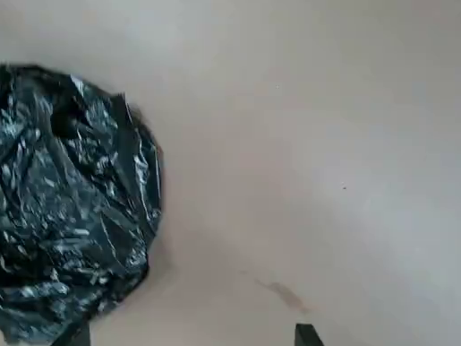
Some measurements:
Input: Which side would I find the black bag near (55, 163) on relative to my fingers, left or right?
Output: Hmm, left.
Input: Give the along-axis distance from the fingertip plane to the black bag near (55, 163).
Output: Roughly 10.8 in ahead of the tips.
